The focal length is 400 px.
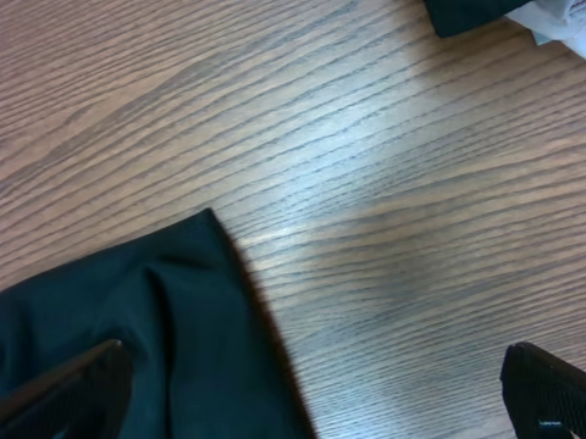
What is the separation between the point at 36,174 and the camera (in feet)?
0.945

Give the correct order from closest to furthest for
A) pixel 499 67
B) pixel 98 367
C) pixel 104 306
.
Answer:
1. pixel 98 367
2. pixel 499 67
3. pixel 104 306

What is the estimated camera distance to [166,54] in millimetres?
263

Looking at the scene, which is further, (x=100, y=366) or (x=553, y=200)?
(x=553, y=200)

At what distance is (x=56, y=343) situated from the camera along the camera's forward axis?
0.284 m

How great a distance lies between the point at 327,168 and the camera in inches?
9.94

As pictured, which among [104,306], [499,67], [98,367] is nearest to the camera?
[98,367]

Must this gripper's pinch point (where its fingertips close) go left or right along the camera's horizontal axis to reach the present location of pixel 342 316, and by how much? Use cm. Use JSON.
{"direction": "right", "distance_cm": 2.7}

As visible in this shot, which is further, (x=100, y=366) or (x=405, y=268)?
(x=405, y=268)

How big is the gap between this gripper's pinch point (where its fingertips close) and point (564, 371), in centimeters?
5.2

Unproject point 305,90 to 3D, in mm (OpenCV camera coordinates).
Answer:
(8, -81, 250)

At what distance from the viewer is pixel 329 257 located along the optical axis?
258 mm

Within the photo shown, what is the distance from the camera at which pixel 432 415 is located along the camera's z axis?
0.257 meters

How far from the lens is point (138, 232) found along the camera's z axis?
11.00 inches

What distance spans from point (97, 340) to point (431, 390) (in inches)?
8.91

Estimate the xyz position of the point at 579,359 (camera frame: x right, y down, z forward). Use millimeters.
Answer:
(180, 88, 237)

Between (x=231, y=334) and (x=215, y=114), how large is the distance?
142mm

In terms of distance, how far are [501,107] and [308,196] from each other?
130mm

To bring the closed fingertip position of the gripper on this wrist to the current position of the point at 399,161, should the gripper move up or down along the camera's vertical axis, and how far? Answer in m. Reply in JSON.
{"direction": "up", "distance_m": 0.071}

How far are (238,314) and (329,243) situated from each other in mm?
72

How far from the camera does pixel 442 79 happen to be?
0.235 metres

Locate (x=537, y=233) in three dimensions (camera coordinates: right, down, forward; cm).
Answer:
(15.1, 0.9, 23.4)

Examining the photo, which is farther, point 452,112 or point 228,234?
point 228,234

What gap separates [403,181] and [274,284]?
108 millimetres

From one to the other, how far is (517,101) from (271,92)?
0.150 metres

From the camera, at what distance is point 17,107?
0.936 ft

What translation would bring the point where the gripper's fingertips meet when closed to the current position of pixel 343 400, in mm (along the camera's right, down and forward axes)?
(29, 88, 171)
